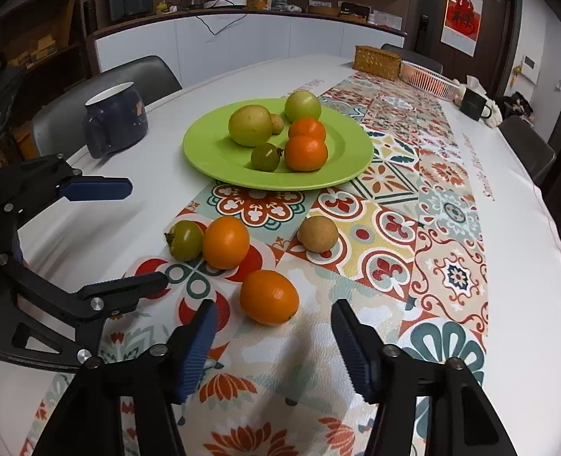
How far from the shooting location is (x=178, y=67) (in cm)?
86.3

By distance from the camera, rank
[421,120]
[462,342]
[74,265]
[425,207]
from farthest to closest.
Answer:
[421,120] > [425,207] > [74,265] > [462,342]

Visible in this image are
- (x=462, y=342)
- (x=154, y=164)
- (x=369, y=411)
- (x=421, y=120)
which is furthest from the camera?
(x=421, y=120)

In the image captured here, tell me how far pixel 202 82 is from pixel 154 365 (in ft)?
1.991

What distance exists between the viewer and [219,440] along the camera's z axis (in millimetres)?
91

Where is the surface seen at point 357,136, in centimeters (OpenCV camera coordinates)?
(9.5, -11.4, 27.1)

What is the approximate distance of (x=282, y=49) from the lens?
150.3 centimetres

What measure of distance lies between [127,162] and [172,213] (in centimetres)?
13.9

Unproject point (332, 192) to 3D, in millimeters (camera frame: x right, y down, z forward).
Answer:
(50, -34, 225)

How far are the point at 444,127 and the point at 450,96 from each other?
1.432 ft

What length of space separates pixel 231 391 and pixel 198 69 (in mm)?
1306

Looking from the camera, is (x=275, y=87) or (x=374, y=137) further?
(x=275, y=87)

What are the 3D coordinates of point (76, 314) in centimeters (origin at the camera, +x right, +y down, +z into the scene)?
(-9.2, 3.8, 7.3)

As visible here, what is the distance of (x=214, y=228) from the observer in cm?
15.4

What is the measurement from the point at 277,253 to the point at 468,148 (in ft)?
1.548

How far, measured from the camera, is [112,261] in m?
0.162

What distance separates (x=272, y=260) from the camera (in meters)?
0.172

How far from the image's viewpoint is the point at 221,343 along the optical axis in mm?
131

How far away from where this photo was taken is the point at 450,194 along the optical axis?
0.244m

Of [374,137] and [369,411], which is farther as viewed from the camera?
[374,137]

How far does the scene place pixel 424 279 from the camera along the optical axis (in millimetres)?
166

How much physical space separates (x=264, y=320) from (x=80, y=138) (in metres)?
0.464

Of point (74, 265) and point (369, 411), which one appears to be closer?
point (369, 411)
